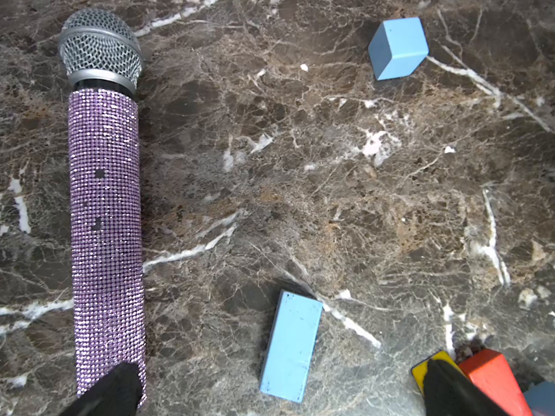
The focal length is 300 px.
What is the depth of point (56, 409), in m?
0.187
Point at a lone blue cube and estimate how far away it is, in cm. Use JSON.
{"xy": [398, 47], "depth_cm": 22.2}
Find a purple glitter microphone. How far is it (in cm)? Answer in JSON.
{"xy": [104, 205], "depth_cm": 17.3}
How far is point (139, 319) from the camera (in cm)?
18.0
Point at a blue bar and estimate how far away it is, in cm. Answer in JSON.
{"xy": [291, 347], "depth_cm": 19.3}
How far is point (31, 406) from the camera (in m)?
0.186
